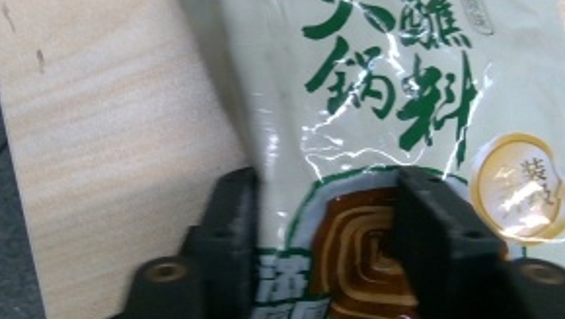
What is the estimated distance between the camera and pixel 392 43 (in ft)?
0.320

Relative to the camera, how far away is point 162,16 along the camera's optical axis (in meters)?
0.125

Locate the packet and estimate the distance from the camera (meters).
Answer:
(404, 90), 0.095 meters

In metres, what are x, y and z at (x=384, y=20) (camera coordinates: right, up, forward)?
(0.024, 0.032, 0.098)

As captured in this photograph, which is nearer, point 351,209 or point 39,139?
point 351,209

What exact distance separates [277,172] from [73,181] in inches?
2.35

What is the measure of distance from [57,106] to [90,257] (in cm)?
4.3

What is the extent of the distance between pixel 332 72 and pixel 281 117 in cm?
1.5

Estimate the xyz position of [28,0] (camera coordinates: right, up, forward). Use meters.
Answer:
(-0.073, 0.045, 0.123)

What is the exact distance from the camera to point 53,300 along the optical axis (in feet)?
0.348

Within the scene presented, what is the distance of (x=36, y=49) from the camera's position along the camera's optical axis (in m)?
0.120

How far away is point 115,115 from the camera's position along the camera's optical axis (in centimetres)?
11.8

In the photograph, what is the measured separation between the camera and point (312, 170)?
90mm

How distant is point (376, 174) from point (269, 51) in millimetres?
36

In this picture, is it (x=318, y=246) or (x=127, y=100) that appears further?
(x=127, y=100)

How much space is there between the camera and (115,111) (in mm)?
118

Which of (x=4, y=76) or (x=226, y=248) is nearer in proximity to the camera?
(x=226, y=248)

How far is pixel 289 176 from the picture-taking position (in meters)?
0.089
